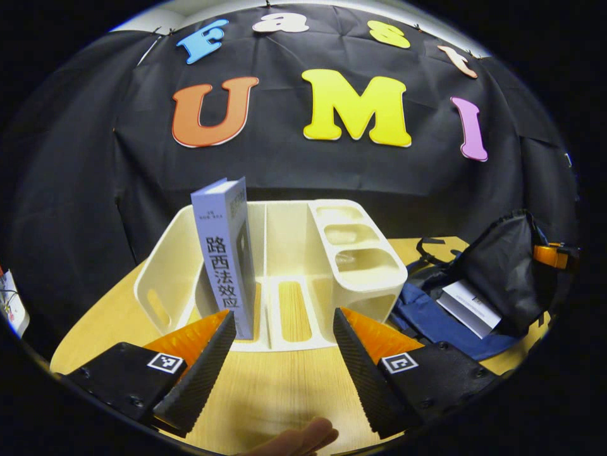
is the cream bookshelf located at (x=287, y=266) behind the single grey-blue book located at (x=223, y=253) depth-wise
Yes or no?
yes
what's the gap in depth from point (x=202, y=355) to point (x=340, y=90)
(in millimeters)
392 millimetres
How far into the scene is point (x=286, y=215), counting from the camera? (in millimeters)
363 millimetres
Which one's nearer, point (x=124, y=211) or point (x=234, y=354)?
point (x=234, y=354)
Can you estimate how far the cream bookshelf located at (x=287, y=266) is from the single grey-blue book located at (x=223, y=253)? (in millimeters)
241 millimetres
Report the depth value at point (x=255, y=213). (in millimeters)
349 millimetres
